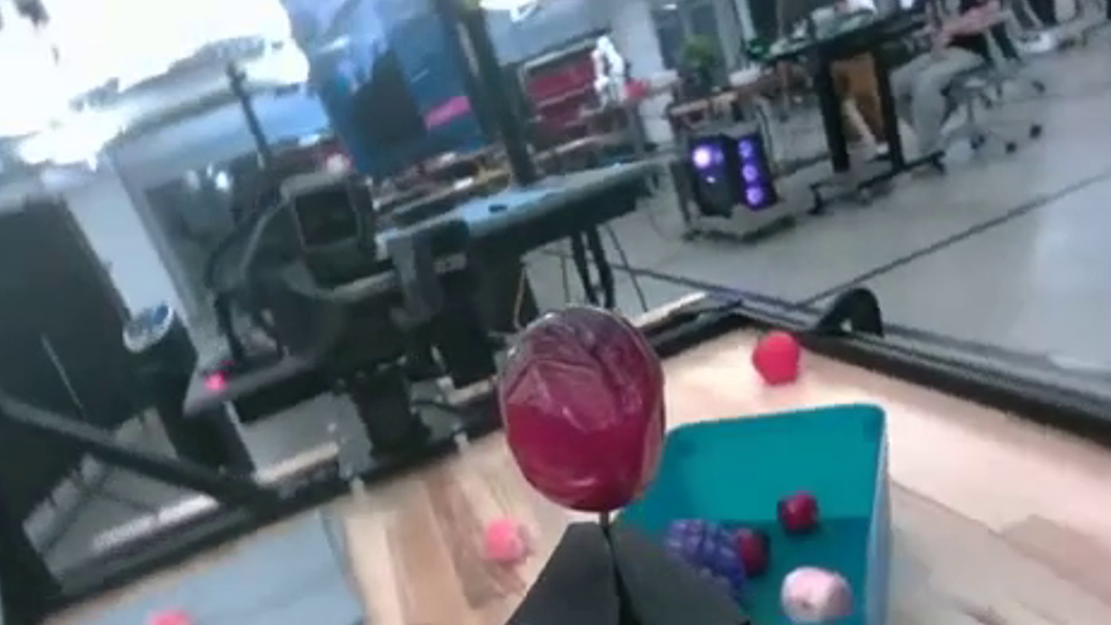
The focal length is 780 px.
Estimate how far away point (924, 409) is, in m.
0.534
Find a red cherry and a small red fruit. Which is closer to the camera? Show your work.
Red cherry: at (583, 378), depth ≈ 9.8 cm
Small red fruit: at (749, 537), depth ≈ 42.0 cm
Depths: 9.8 < 42.0
Closer to the camera: red cherry
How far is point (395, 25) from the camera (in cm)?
106.1
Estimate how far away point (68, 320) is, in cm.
389.9
